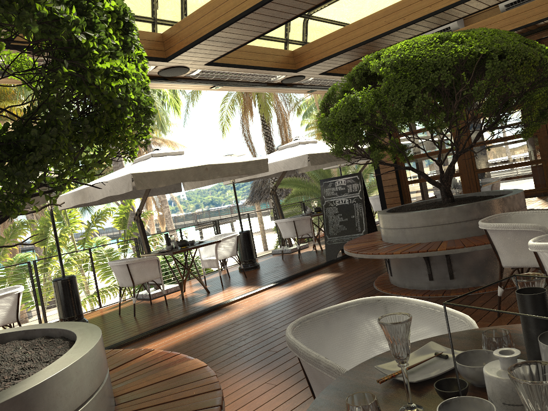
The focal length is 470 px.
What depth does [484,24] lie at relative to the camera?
7099 mm

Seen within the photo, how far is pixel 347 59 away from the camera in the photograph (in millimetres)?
6663

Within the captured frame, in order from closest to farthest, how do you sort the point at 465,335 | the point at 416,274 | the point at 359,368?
1. the point at 359,368
2. the point at 465,335
3. the point at 416,274

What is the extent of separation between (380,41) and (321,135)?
70.2 inches

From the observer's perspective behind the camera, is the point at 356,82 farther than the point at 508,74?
Yes

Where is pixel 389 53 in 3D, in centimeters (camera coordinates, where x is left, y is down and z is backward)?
(-114, -141, -467)

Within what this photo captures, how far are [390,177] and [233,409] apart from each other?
6702 mm

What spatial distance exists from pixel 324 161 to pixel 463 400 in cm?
753

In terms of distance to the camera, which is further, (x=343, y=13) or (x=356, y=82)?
(x=343, y=13)

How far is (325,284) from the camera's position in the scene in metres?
6.26

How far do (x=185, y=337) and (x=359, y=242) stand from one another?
235 centimetres

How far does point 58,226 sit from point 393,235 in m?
10.9

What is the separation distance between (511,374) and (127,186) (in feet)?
18.2

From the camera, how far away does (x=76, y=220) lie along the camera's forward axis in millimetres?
13708

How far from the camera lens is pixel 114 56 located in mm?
1579

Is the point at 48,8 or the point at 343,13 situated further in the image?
the point at 343,13

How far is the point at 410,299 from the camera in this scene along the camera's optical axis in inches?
79.2

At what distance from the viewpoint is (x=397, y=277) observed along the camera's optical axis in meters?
5.34

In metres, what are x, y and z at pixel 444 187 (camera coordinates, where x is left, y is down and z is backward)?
(-1.86, -0.10, -5.18)

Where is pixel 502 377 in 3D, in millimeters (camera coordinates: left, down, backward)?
(-485, 384, -1007)

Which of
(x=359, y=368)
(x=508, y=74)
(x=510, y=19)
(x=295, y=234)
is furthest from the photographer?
(x=295, y=234)

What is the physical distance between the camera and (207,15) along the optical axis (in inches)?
185

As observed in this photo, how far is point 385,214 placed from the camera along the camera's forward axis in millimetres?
5381
